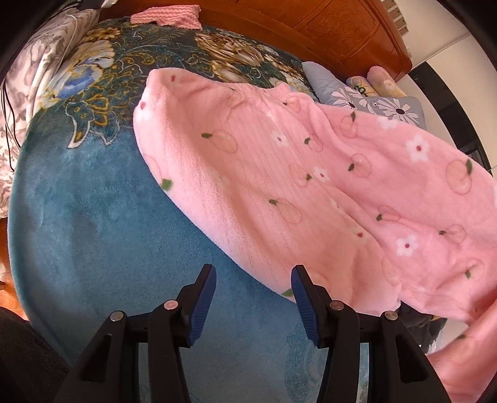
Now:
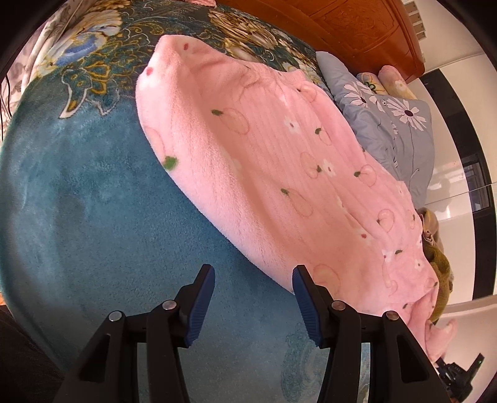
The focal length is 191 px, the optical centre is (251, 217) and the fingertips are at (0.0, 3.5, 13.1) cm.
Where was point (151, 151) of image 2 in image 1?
[151, 175]
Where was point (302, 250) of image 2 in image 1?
[288, 256]
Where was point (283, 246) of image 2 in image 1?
[269, 253]
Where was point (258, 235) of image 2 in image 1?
[245, 242]
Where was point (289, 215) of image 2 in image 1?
[276, 223]
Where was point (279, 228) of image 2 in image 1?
[265, 236]
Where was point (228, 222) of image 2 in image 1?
[218, 232]
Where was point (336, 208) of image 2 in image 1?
[329, 211]
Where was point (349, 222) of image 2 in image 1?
[344, 222]
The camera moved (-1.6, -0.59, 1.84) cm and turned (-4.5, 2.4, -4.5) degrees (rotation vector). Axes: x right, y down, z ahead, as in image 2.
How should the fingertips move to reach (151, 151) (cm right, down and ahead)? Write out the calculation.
Same point in image 1: (151, 175)
Lens distortion: too large to triangulate
Depth ≈ 13.8 cm
Right of the camera ≈ -8.4 cm
Down from the camera ≈ -5.6 cm
From the fingertips = (right, down, depth) - fingertips = (-8.4, -5.6, 13.8) - (0.0, 3.5, 13.1) = (-8.4, -9.1, 0.7) cm
Between the fingers? no
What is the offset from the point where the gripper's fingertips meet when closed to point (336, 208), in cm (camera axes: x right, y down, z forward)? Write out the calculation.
Same point in image 1: (329, 211)
Lens distortion: too large to triangulate
Depth ≈ 23.9 cm
Right of the camera ≈ 11.5 cm
Down from the camera ≈ -1.3 cm
From the fingertips = (right, down, depth) - fingertips = (11.5, -1.3, 23.9) - (0.0, 3.5, 13.1) = (11.5, -4.8, 10.8) cm
Between the fingers? no
